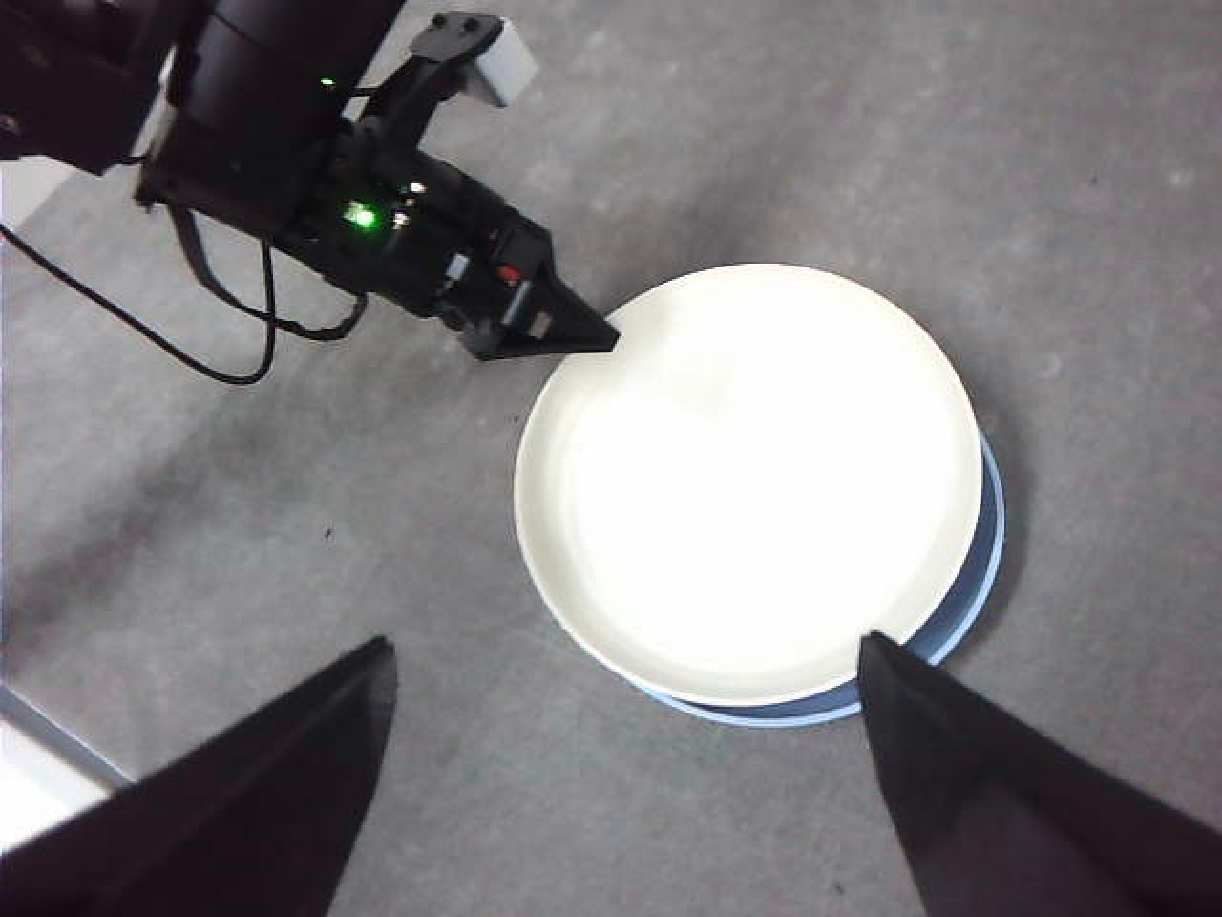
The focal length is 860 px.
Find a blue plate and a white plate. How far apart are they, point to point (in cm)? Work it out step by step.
Blue plate: at (940, 635), depth ~ 34.2 cm
White plate: at (749, 482), depth ~ 40.6 cm
Offset across the image ~ 8.8 cm
Depth offset = 40.6 - 34.2 = 6.4 cm
Distance = sqrt(offset across the image**2 + depth offset**2) = sqrt(8.8**2 + 6.4**2) = 10.9 cm
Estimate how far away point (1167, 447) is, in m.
0.381
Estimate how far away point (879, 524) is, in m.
0.379
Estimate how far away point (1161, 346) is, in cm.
40.7
